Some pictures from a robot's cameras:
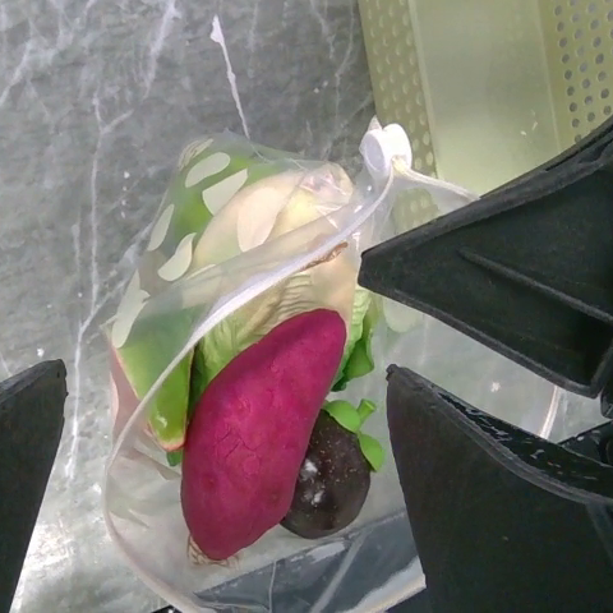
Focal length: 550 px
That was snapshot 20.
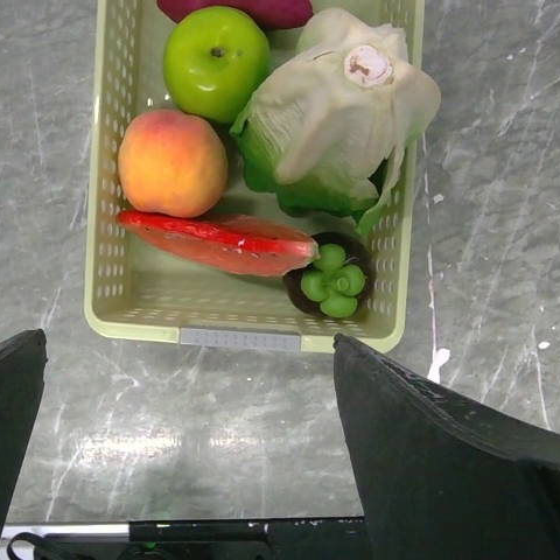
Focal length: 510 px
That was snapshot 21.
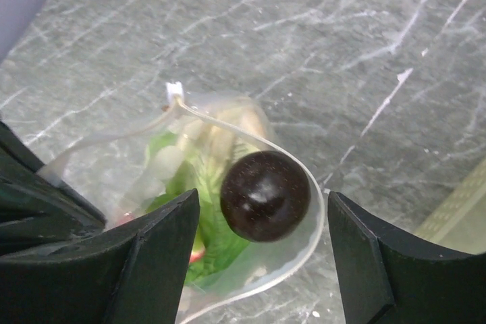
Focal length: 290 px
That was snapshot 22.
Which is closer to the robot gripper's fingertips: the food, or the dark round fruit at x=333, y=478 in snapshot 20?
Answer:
food
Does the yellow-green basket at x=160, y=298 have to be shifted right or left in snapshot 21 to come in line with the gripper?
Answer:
right
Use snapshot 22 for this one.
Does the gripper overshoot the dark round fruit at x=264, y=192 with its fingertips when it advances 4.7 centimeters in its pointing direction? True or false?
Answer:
True
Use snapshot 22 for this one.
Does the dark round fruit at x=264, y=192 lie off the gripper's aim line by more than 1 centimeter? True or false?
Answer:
True
